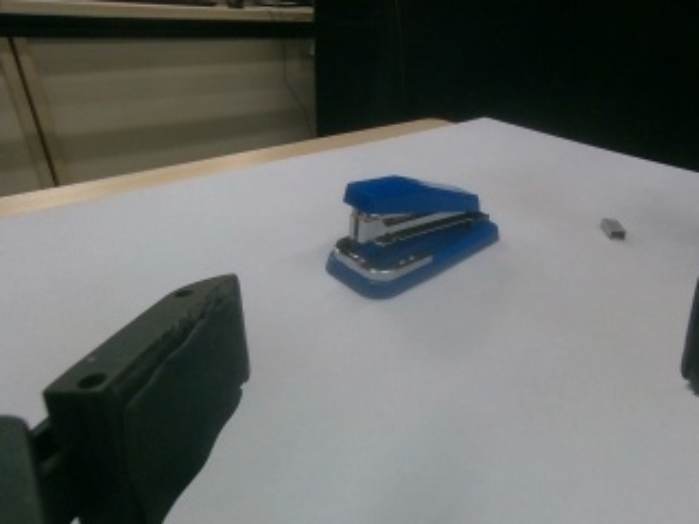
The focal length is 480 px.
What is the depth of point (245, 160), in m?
0.546
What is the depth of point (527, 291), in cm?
31.0
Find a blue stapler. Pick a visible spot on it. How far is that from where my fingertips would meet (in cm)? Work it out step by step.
Where the fingertips would meet: pixel (457, 293), depth ≈ 11.4 cm
Blue stapler: pixel (422, 225), depth ≈ 32.0 cm
Forward = object depth − fingertip depth = 32.0 − 11.4 = 20.6 cm
Right of the fingertips ≈ -0.6 cm
Down from the fingertips ≈ -3.2 cm
Straight-line distance = √(forward² + right² + down²) = √(20.6² + (-0.6)² + (-3.2)²) = 20.9 cm
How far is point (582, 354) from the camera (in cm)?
25.8
